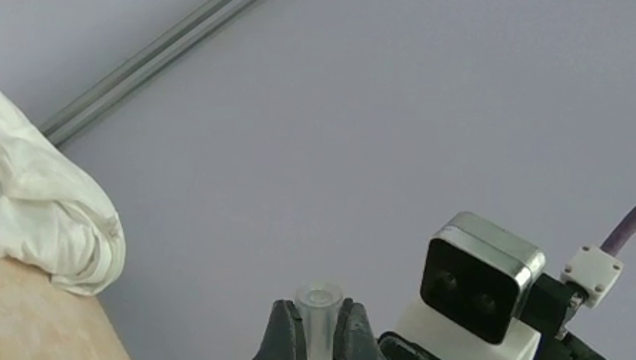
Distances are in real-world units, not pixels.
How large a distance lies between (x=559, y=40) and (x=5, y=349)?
0.67 meters

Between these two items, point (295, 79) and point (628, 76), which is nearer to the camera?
point (628, 76)

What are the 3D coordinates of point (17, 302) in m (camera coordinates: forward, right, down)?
(0.552, -0.272, 0.111)

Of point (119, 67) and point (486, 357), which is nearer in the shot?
point (486, 357)

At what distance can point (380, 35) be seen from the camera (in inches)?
31.30

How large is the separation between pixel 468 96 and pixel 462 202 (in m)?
0.13

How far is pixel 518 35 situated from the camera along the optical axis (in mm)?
753

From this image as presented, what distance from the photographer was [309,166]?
2.522 feet

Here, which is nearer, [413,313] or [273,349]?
[273,349]

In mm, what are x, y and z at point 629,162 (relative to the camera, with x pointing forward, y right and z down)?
(682, 345, -19)

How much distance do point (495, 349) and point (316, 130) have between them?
55.4 cm

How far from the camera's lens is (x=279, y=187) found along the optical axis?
770 millimetres

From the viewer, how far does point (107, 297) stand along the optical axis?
2.546 ft

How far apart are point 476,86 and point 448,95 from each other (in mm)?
35

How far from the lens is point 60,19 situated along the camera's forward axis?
720mm

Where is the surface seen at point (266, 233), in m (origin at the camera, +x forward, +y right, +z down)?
(0.757, -0.063, 0.067)

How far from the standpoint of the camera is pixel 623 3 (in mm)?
731

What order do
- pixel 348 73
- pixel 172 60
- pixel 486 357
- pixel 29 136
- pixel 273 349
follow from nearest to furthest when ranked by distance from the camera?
pixel 273 349
pixel 486 357
pixel 29 136
pixel 348 73
pixel 172 60

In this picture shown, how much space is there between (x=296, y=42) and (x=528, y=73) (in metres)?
0.29

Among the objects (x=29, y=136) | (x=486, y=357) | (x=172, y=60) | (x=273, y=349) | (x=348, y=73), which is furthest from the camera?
(x=172, y=60)

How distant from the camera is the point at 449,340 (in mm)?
253

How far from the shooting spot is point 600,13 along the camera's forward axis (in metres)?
0.73

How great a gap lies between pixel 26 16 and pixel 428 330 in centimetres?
61.2
